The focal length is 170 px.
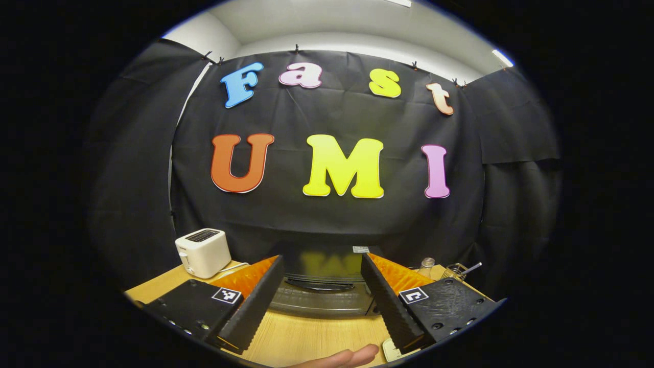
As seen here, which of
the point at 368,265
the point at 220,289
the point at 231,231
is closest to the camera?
the point at 220,289

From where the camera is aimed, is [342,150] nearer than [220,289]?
No

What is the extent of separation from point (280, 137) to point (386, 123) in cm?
50.7

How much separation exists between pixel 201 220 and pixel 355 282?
0.750 m

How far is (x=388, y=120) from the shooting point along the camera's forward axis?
27.51 inches

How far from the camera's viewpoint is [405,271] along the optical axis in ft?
0.330

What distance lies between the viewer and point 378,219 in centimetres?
66.0

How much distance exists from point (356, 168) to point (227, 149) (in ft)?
1.973

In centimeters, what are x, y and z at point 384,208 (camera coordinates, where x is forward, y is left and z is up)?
(66.3, -25.8, -10.3)

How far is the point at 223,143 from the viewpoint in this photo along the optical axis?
2.119ft

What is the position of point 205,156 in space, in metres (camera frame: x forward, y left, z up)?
(0.626, 0.579, 0.168)

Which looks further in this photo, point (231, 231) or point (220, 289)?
point (231, 231)

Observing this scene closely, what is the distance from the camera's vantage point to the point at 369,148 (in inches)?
26.81

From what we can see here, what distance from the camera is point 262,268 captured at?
113 millimetres

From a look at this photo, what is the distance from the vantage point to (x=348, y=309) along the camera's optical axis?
304 mm

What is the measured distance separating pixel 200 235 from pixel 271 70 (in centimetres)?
99.6

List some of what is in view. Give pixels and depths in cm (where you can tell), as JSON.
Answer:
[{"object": "table", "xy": [306, 337]}, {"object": "white toaster", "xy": [203, 252], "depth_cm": 38.8}]

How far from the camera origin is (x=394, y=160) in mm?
682
